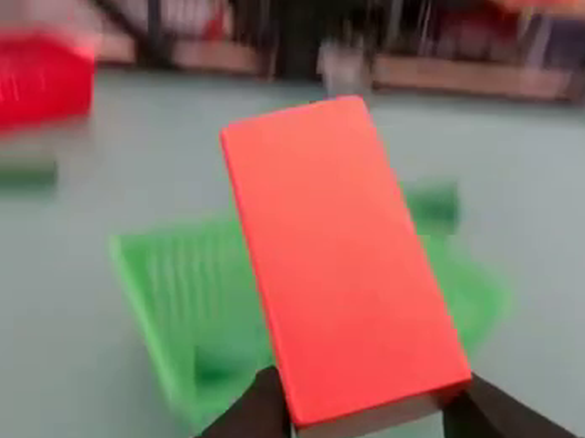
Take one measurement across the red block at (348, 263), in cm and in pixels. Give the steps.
True size ≈ 3.2 cm
Edge pixels: (260, 289), (420, 243)
Apparent size = √((420 - 260)² + (289 - 243)²) = 166 px
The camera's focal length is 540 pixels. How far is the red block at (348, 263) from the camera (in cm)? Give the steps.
Distance from the camera = focal length × true size / apparent size = 540 × 3.2 / 166 = 10.4 cm
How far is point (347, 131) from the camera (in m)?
0.114
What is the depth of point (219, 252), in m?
0.272
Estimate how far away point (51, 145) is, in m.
0.439
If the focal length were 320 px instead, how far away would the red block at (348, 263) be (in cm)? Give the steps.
Distance from the camera = focal length × true size / apparent size = 320 × 3.2 / 166 = 6.2 cm
